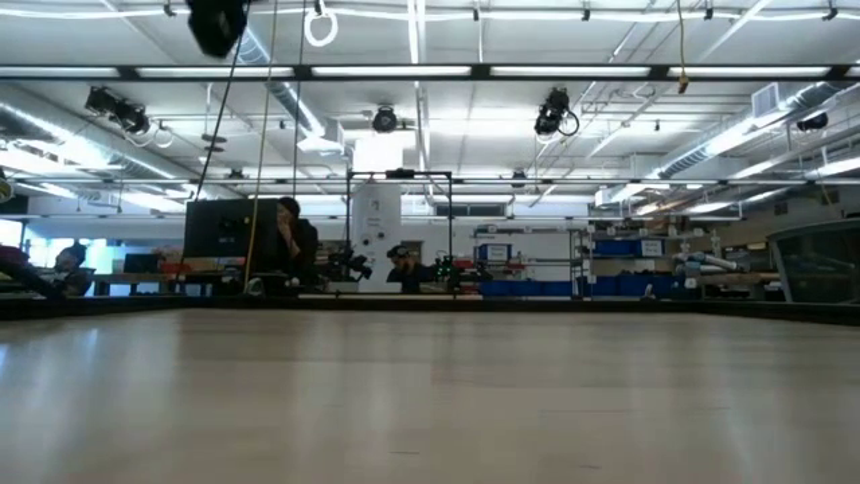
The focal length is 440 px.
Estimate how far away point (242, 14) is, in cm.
45.5
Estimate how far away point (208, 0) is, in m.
0.379
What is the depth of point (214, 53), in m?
0.437
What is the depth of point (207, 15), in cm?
39.2
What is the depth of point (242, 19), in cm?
45.8
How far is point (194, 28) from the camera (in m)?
0.413
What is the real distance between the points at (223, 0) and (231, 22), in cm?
8.4
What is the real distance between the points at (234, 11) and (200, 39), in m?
0.057
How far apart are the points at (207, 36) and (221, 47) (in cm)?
1.8
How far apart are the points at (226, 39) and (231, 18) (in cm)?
3.0
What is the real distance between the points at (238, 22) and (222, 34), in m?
0.023
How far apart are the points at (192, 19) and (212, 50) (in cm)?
3.0
